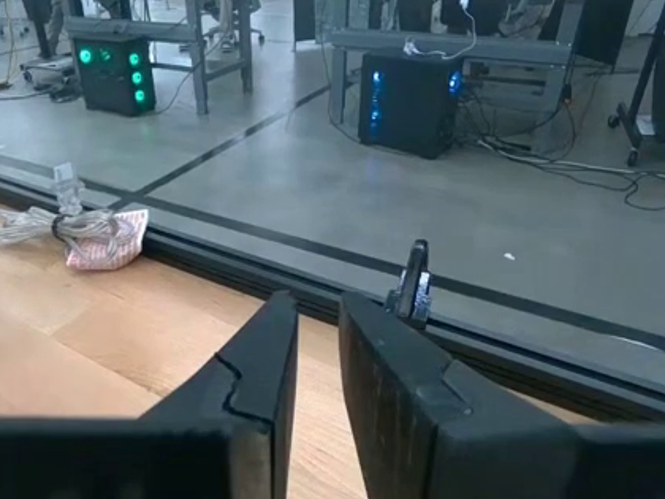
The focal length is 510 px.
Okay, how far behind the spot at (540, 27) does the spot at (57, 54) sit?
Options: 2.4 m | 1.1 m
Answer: 1.1 m
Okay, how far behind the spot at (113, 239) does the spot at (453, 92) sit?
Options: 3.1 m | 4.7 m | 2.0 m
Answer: 2.0 m
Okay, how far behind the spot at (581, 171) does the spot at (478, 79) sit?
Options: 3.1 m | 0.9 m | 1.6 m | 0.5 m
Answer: 0.5 m
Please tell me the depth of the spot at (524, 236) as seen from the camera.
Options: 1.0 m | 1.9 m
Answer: 1.9 m
